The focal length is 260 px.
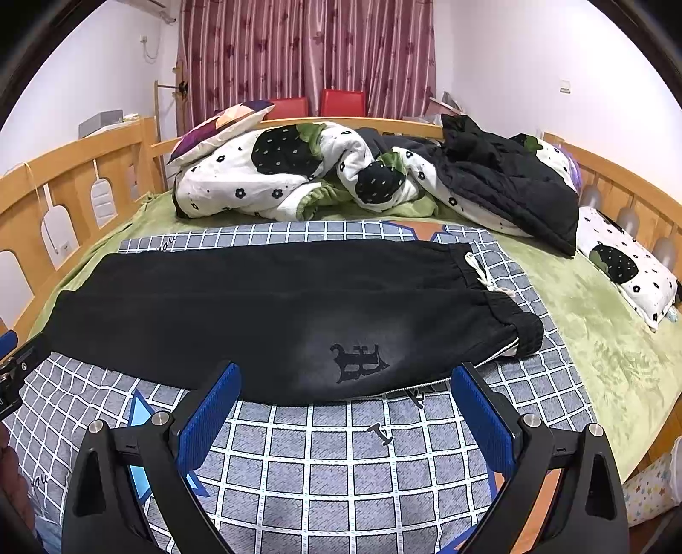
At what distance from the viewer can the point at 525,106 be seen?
104.9 centimetres

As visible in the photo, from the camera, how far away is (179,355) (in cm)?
29.6

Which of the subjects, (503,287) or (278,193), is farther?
(278,193)

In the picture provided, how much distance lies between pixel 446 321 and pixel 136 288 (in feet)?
1.852

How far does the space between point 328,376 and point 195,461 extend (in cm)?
23.5

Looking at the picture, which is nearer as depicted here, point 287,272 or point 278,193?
point 287,272

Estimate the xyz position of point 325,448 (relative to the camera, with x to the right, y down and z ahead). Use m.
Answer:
(-0.021, 0.159, 0.230)

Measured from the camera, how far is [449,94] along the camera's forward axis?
63.98 inches

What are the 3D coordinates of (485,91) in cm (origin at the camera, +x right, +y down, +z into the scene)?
(107.4, -153.1, 137.6)

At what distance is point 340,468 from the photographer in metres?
0.213

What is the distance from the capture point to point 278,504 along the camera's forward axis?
0.581 feet

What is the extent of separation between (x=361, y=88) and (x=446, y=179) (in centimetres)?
180.9

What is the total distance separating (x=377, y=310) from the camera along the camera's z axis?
1.157 ft

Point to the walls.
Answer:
(533, 56)

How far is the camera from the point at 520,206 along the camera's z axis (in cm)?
58.6

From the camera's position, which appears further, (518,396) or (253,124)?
(253,124)

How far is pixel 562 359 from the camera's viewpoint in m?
0.296

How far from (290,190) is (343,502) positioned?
0.618 m
